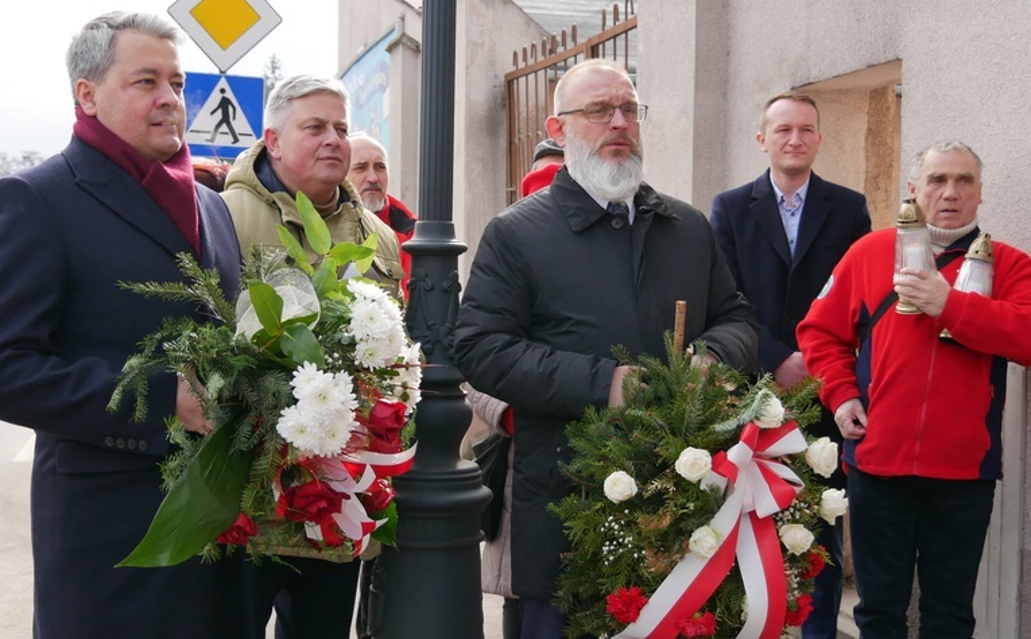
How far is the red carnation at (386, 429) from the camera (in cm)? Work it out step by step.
Edge pixels: (386, 399), (386, 454)
Actual size ≈ 13.2 cm
Size in pixels = 454 - 399 = 55 px
Focal length ≈ 1210 px
Distance from the camera = focal length · actual size / size in pixels = 1210 · 13.2 / 55 = 290.4 cm
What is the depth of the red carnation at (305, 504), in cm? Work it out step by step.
Edge pixels: (277, 501), (341, 505)
Actual size ≈ 14.7 cm
Size in pixels = √((341 - 277)² + (505 - 501)²) = 64 px
Distance from the camera = focal length · actual size / size in pixels = 1210 · 14.7 / 64 = 277.9 cm
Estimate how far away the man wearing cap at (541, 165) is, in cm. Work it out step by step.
Edge pixels: (550, 138), (526, 197)
Actual size ≈ 30.6 cm
Size in pixels = √((550 - 526)² + (197 - 138)²) = 64 px
Distance from the camera = focal length · actual size / size in pixels = 1210 · 30.6 / 64 = 578.5 cm
